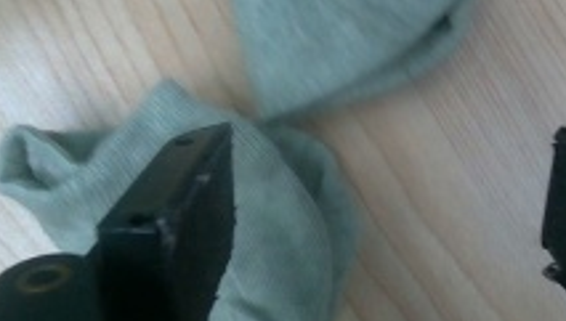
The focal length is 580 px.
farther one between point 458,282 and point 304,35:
Point 458,282.
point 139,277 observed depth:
3 inches.
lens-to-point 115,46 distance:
6 inches.
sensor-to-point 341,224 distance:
6 inches.
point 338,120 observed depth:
7 inches.
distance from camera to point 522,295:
7 inches.
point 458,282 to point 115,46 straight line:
5 inches.
